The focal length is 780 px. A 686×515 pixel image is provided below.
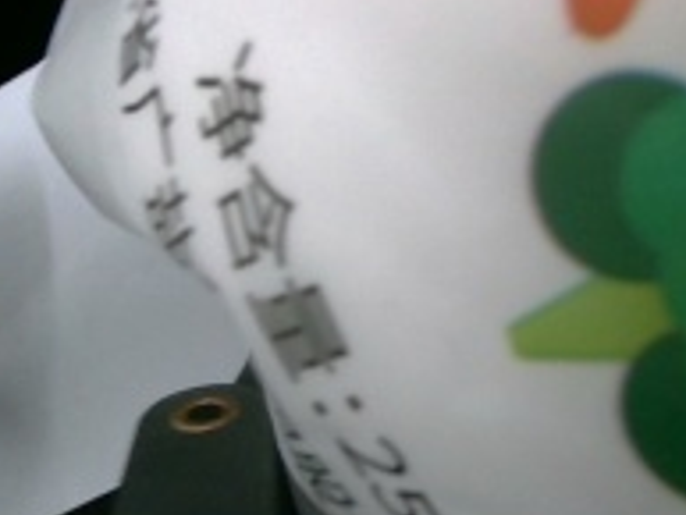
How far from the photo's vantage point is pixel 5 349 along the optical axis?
251mm

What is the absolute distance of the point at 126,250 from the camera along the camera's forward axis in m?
0.253

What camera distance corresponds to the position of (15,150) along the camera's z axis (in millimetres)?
329

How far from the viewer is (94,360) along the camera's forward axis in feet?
0.746

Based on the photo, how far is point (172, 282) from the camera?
232mm

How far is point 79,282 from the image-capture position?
9.99 inches

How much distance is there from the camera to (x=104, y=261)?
0.835ft

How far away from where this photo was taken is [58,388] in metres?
0.227

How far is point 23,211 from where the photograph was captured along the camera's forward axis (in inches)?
11.67
